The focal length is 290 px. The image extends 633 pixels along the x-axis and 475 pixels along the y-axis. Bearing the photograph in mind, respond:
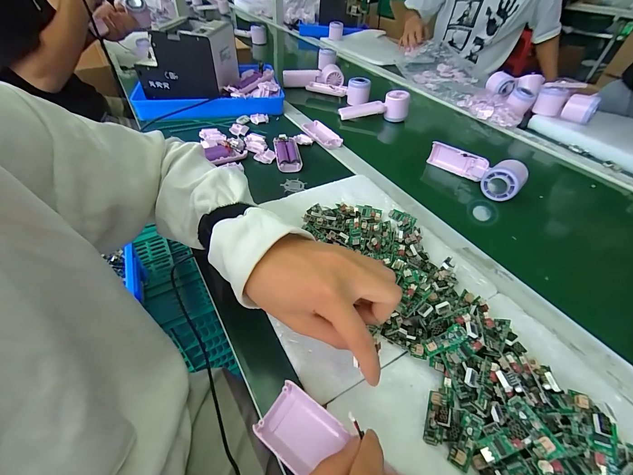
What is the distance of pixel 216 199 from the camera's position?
0.276 m

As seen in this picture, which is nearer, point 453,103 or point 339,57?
point 453,103

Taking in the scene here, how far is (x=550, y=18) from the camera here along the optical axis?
40.69 inches

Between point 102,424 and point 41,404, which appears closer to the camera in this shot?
point 41,404

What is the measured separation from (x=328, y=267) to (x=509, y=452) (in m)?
0.187

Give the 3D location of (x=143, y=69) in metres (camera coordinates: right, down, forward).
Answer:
(-0.356, -0.346, 0.596)

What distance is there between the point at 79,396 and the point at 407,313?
27.1cm

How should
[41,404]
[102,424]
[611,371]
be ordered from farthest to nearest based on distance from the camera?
1. [611,371]
2. [102,424]
3. [41,404]

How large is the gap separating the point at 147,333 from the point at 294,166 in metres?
0.328

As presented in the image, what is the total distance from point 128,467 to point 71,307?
15.3cm

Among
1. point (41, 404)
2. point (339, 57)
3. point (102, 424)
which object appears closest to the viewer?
point (41, 404)

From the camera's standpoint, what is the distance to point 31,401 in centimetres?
19.1

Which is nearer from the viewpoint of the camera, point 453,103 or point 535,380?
point 535,380

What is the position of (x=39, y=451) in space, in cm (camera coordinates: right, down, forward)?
(-18.2, 14.1, 19.0)

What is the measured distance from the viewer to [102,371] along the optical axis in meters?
0.267

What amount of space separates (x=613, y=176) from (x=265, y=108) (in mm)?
720

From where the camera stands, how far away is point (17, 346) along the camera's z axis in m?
0.184

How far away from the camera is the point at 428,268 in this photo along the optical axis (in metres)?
0.340

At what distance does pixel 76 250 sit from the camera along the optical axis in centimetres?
22.8

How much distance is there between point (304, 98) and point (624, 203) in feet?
2.555

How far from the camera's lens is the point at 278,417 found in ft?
0.740

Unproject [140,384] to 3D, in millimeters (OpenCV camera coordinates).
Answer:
(-183, 152, 301)

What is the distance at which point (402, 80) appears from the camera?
916 millimetres
